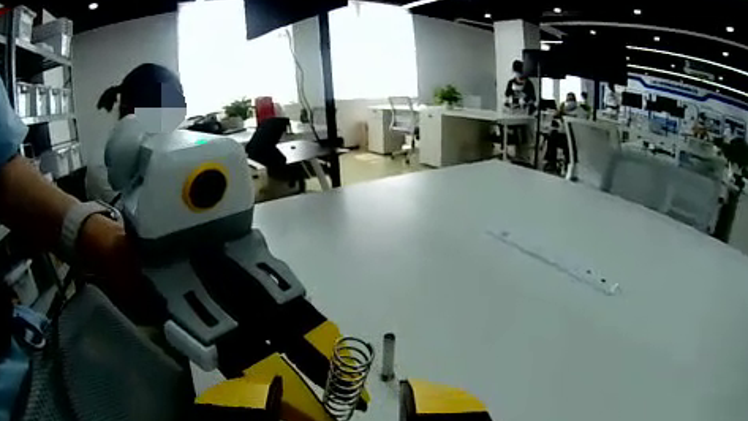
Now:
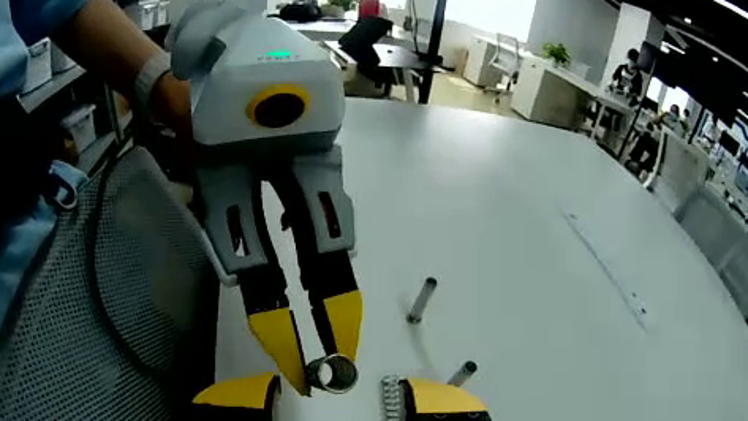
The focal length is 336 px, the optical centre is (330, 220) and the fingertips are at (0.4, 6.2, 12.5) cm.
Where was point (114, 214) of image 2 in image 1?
[80, 353]
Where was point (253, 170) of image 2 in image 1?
[194, 264]
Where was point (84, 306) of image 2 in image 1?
out of view
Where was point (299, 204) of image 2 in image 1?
[245, 277]
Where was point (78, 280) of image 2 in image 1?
[62, 416]
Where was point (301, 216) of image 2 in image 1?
[250, 285]
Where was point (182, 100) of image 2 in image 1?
[110, 237]
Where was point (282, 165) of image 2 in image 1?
[217, 253]
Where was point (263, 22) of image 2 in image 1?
[177, 131]
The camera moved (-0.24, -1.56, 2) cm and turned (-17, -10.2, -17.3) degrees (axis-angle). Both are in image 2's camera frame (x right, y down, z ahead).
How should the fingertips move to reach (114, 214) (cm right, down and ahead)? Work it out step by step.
Same point in image 1: (80, 353)
Lens distortion: too large to triangulate
Depth by eye ≈ 24.1 cm
Right of the camera ≈ -18.2 cm
Down from the camera ≈ -0.6 cm
Offset = (right, down, depth) - fingertips = (-18.2, -0.6, 24.1) - (0.4, 6.2, 12.5) = (-18.6, -6.8, 11.6) cm
Between the fingers? no
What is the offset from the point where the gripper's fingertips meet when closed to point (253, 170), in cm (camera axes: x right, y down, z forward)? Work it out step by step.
Same point in image 1: (194, 264)
Lens distortion: too large to triangulate
Depth by eye ≈ 17.5 cm
Right of the camera = (x - centre x) · depth / focal length = (253 - 330) · 17.5 / 336 = -4.0 cm
Down from the camera = (y - centre y) · depth / focal length = (170 - 220) · 17.5 / 336 = -2.6 cm
Offset = (right, down, depth) - fingertips = (-4.0, -2.6, 17.5) - (0.4, 6.2, 12.5) = (-4.4, -8.8, 5.0) cm
Between the fingers? no
